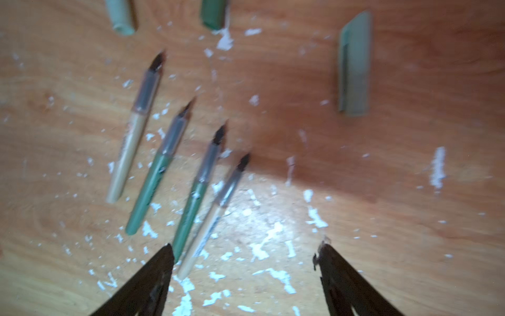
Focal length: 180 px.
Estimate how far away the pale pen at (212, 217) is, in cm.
16.4
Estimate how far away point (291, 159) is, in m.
0.136
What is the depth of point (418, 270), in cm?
14.0
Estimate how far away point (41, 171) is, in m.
0.166
